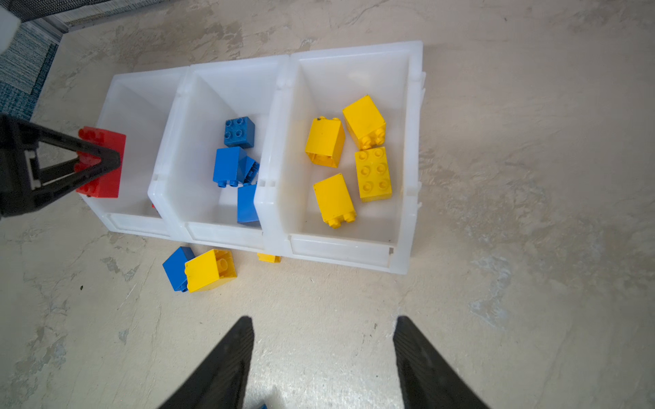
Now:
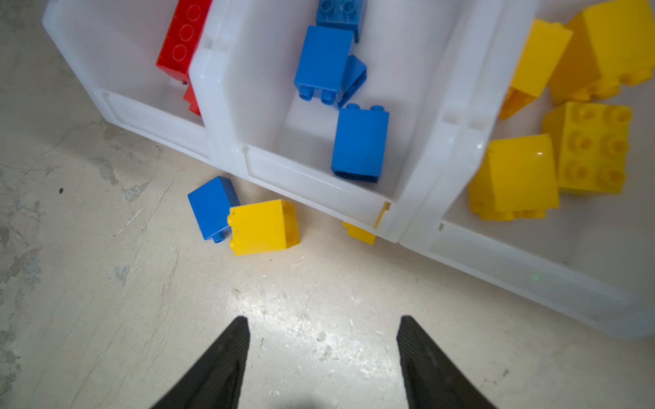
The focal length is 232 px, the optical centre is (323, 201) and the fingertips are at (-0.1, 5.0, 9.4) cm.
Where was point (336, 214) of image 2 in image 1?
[244, 248]
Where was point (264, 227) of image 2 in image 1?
[205, 269]
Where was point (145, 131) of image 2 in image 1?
[134, 231]
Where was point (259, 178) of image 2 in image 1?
[199, 240]
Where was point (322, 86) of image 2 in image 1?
[228, 179]
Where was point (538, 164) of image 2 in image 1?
[338, 190]
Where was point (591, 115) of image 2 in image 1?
[366, 156]
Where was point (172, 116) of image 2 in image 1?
[146, 217]
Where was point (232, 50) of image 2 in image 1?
[167, 177]
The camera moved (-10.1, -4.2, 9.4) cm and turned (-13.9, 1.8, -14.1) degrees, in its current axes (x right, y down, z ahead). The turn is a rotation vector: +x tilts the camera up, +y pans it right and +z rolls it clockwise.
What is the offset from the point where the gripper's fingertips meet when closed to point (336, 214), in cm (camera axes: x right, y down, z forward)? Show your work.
Match in image 1: (244, 248)
Lens distortion: small
Without the rotation = (244, 248) rotated by (13.9, -1.8, 14.1) degrees = (234, 170)
Parallax in x = 234 - 336 = -102 px
Pixels from centre = 234 - 323 = -89 px
Depth = (focal length * move right - pixels from centre * move ahead) / parallax = (232 * (-10.1) - (-89) * 9.4) / (-102) = (-2343.2 - (-836.6)) / (-102) = -1506.6 / (-102) = 14.8 cm
Right of the camera = (x - centre x) * depth / focal length = (336 - 323) * 14.8 / 232 = 0.8 cm
Down from the camera = (y - centre y) * depth / focal length = (214 - 201) * 14.8 / 232 = 0.8 cm
Offset = (right, down, depth) - fingertips = (0.8, 0.8, 14.8) - (-0.1, 5.0, 9.4) = (0.9, -4.2, 5.4) cm
Would the fingertips close on that exact spot? no
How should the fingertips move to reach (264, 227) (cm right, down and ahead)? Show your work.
Match in image 1: (205, 269)
Lens distortion: small
Without the rotation = (205, 269) rotated by (13.9, -1.8, 14.1) degrees = (193, 181)
Parallax in x = 193 - 264 = -71 px
Pixels from centre = 193 - 323 = -130 px
Depth = (focal length * move right - pixels from centre * move ahead) / parallax = (232 * (-10.1) - (-130) * 9.4) / (-71) = (-2343.2 - (-1222)) / (-71) = -1121.2 / (-71) = 15.8 cm
Right of the camera = (x - centre x) * depth / focal length = (264 - 323) * 15.8 / 232 = -4.0 cm
Down from the camera = (y - centre y) * depth / focal length = (227 - 201) * 15.8 / 232 = 1.8 cm
Offset = (right, down, depth) - fingertips = (-4.0, 1.8, 15.8) - (-0.1, 5.0, 9.4) = (-3.9, -3.2, 6.4) cm
Would the fingertips close on that exact spot? no
